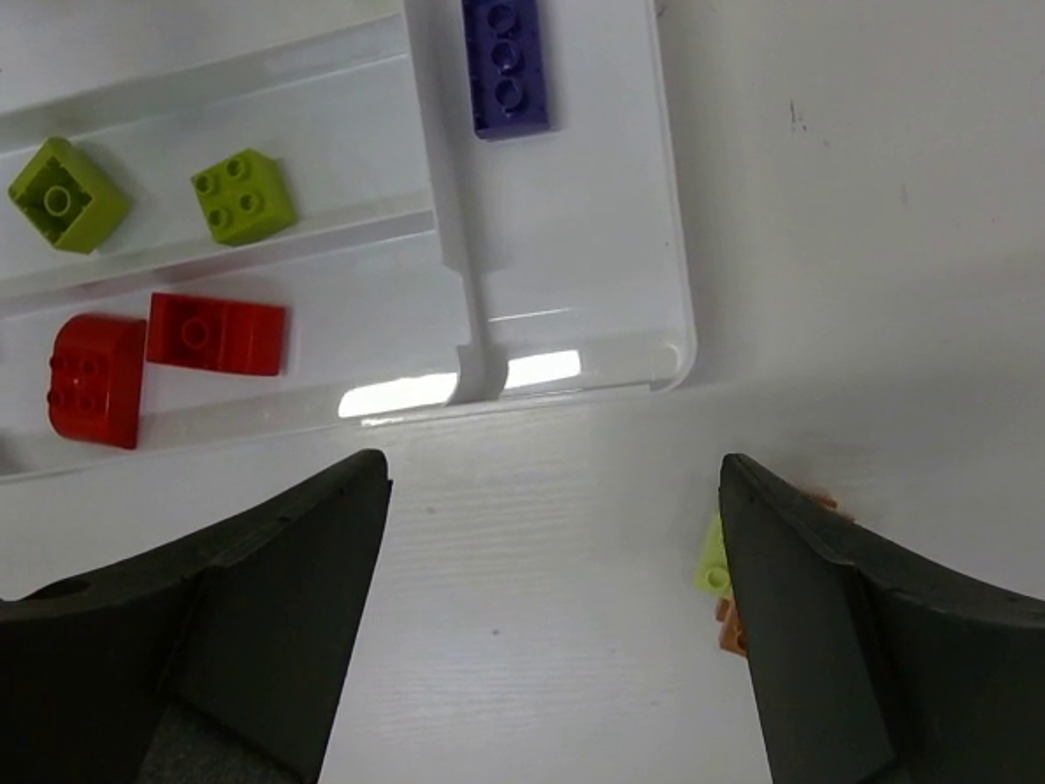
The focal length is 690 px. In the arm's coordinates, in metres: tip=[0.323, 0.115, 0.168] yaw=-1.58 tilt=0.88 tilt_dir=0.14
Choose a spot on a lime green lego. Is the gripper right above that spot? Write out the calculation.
Lime green lego: pixel (67, 199)
Spot straight below the gripper: (630, 423)
Error right in the picture ≈ -0.259 m
Error up in the picture ≈ 0.103 m
Picture right, in the arm's axes = (cos(yaw), sin(yaw)) = (cos(-1.58), sin(-1.58)) = (-0.009, -1.000)
Picture up, in the arm's axes = (-sin(yaw), cos(yaw)) = (1.000, -0.009)
Move = error right × picture right + error up × picture up = -0.259 × (-0.009, -1.000) + 0.103 × (1.000, -0.009) = (0.105, 0.258) m
Goal = tip + move = (0.323, 0.115) + (0.105, 0.258) = (0.428, 0.373) m
Distance to move = √(0.105² + 0.258²) = 0.279 m
Lined up (within 0.02 m)? 0.279 ≥ 0.02, so no
